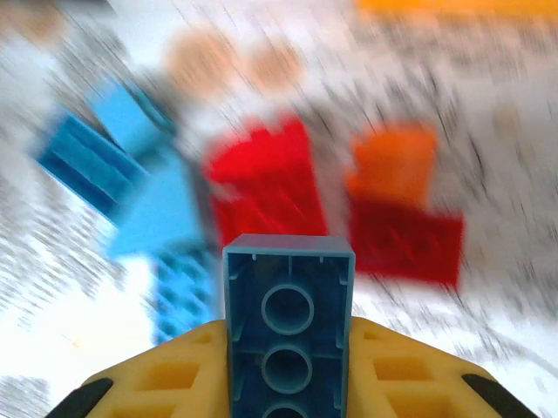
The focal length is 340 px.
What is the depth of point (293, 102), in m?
0.18
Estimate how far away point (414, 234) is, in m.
0.15
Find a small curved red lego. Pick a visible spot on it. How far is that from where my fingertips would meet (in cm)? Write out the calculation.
Where the fingertips would meet: pixel (285, 338), depth ~ 9.3 cm
Small curved red lego: pixel (398, 239), depth ~ 14.8 cm
Ahead = object depth - fingertip depth = 14.8 - 9.3 = 5.5 cm
Right of the fingertips ~ 4.9 cm
Down from the fingertips ~ -2.2 cm
Straight-line distance = sqrt(ahead**2 + right**2 + down**2) = sqrt(5.5**2 + 4.9**2 + (-2.2)**2) = 7.7 cm
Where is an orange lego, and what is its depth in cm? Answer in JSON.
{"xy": [394, 160], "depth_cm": 14.4}
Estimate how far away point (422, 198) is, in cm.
13.8
